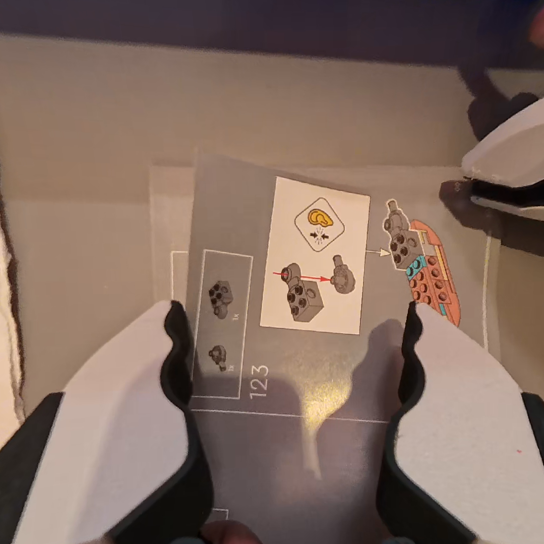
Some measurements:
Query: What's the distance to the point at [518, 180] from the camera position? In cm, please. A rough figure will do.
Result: ~13 centimeters
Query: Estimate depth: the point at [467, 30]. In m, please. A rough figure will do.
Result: ~0.18 meters
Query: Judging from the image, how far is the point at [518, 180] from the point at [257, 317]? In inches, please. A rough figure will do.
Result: ~4 inches
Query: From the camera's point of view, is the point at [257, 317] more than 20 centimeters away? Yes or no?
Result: No
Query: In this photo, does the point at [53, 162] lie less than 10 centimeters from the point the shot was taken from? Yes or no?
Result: No
